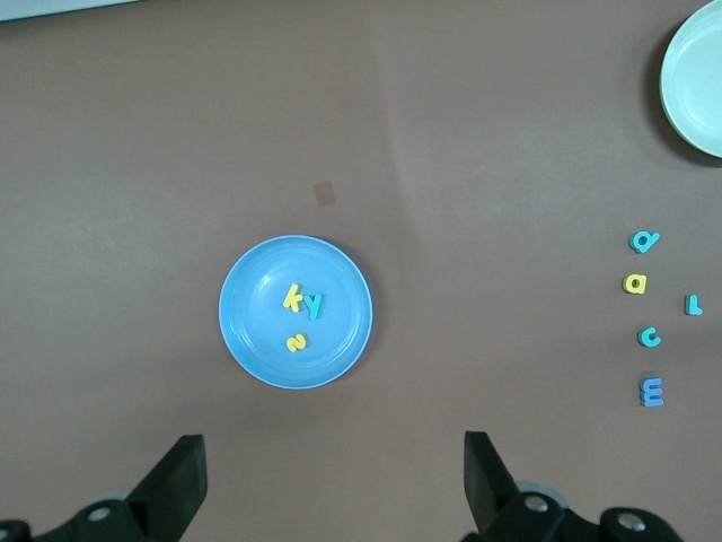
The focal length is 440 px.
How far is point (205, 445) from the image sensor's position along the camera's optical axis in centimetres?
59.8

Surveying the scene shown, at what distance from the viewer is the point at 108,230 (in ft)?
1.928

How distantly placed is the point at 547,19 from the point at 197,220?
521 mm

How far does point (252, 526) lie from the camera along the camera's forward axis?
60.2cm

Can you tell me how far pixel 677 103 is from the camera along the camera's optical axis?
0.541 metres

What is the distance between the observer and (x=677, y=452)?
1.879 feet

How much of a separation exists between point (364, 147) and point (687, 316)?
47.3 centimetres

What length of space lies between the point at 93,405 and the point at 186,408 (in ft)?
0.437

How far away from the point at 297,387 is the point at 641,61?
1.981 ft

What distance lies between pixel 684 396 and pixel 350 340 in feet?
1.458

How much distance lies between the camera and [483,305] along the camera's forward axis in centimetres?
57.3

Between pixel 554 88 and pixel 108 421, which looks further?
pixel 108 421

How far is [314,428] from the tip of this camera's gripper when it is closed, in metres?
0.454

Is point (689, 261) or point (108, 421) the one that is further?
point (108, 421)

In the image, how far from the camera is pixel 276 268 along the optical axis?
57.4 centimetres

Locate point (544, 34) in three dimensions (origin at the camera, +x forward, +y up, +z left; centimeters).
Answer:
(55.1, 30.7, -22.9)

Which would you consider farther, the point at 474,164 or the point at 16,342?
the point at 16,342

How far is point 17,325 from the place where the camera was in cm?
60.0

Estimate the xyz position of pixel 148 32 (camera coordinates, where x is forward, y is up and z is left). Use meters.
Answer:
(0.571, 0.321, 0.285)

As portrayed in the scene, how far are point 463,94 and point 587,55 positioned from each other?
0.536 feet

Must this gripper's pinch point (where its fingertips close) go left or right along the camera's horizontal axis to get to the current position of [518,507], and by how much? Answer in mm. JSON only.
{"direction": "right", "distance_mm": 47}

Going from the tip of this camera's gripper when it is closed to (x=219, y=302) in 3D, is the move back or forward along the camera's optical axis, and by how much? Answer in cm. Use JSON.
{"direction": "forward", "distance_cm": 39.5}

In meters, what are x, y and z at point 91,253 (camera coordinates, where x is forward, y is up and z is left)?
(0.590, 0.031, 0.371)

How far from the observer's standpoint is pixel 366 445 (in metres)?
0.589

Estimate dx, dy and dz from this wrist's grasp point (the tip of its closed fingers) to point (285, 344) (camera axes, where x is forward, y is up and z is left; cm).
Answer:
(41.4, -2.9, 9.4)
